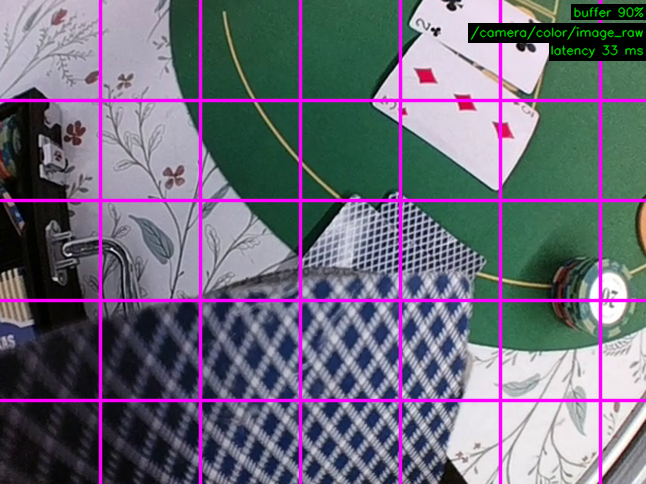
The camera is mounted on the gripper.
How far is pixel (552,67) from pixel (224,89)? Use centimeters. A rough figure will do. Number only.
20

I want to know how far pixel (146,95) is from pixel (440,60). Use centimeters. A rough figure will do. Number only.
17

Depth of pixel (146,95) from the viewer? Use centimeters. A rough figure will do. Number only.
22

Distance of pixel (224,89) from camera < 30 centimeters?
yes

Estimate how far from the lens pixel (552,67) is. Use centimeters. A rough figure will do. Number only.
22

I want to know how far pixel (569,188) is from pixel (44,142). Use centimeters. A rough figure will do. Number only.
30

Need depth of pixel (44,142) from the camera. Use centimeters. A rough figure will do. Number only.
20

